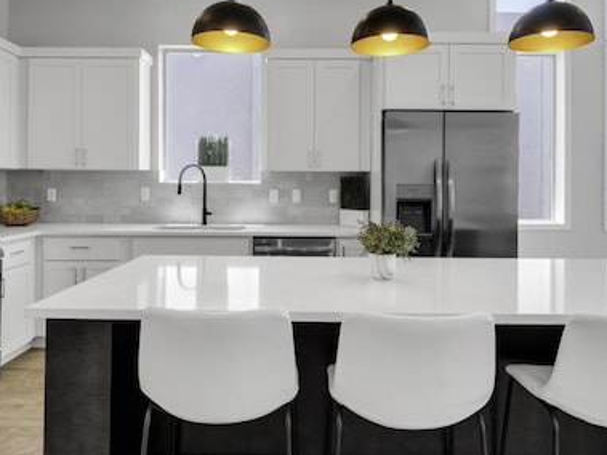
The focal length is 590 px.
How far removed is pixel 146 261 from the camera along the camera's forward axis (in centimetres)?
270

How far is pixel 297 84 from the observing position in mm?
4467

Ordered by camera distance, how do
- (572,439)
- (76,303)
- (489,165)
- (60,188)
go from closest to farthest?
(76,303)
(572,439)
(489,165)
(60,188)

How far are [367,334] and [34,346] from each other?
141 inches

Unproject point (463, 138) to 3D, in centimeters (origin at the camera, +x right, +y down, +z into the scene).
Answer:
(112, -63, 411)

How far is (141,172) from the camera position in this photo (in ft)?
16.0

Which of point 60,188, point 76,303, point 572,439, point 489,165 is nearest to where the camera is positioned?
point 76,303

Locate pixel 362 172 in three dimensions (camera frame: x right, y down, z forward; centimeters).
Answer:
(47, -44, 462)

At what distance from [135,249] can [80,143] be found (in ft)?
3.28

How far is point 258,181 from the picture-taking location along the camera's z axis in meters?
4.87

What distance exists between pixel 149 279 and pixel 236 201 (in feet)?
8.72

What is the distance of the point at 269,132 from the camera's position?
177 inches

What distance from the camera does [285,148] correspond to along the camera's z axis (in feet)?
14.8

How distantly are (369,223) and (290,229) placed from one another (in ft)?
6.38

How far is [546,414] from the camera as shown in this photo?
7.10 feet

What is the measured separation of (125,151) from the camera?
4.52 metres

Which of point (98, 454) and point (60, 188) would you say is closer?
point (98, 454)

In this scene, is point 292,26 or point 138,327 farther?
point 292,26

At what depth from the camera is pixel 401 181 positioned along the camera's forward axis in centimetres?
408

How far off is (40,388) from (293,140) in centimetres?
239

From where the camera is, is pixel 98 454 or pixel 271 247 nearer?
pixel 98 454

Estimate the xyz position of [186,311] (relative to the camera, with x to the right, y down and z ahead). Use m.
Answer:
(-0.32, 0.22, 1.62)

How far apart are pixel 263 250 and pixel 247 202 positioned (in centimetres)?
78
